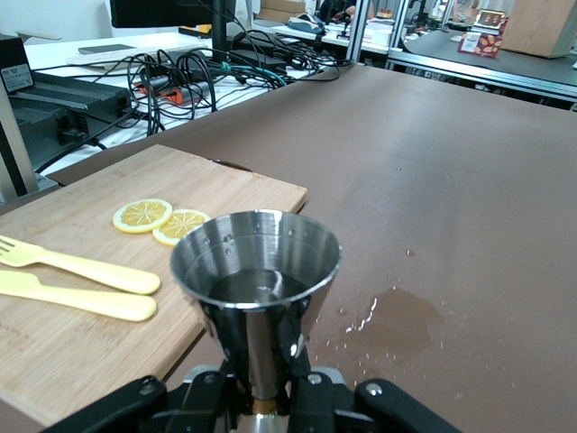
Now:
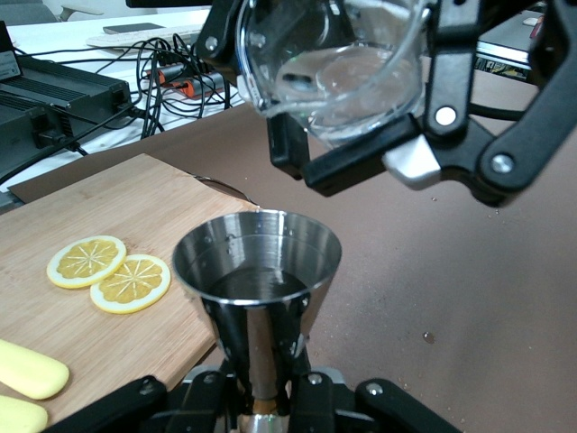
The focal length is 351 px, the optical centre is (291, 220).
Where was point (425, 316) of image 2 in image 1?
[406, 241]
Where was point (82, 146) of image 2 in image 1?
[101, 141]
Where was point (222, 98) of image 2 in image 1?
[209, 103]
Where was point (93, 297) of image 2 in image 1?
[157, 236]
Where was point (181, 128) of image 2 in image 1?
[181, 126]
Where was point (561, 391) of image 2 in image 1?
[505, 277]
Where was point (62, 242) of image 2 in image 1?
[115, 205]
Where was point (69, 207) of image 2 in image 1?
[111, 183]
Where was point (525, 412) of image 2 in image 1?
[483, 290]
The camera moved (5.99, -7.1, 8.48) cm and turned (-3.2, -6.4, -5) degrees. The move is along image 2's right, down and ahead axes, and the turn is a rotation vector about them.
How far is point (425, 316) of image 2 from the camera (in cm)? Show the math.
Same point in image 1: (406, 241)
Lens distortion: small
With the camera's turn undone = (406, 241) rotated by (3.2, 6.4, 5) degrees = (449, 234)
Parallax in y = 234 - 316 = -82 px
Pixels from centre = 234 - 220 = 14 px
Depth = (focal length · move down - pixels from centre · move ahead) / parallax = (351 · (-7.1) - 14 · 8.48) / (-82) = (-2492.1 - 118.72) / (-82) = -2610.82 / (-82) = 31.8 cm
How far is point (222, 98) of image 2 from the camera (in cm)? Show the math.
Same point in image 1: (209, 103)
Lens distortion: small
With the camera's turn undone = (209, 103) rotated by (3.2, 6.4, 5) degrees = (259, 78)
Parallax in x = 259 - 222 = 37 px
Pixels from centre = 259 - 291 = -32 px
Depth = (focal length · move right - pixels from centre · move ahead) / parallax = (351 · 5.99 - (-32) · 8.48) / 37 = (2102.49 - (-271.36)) / 37 = 2373.85 / 37 = 64.2 cm
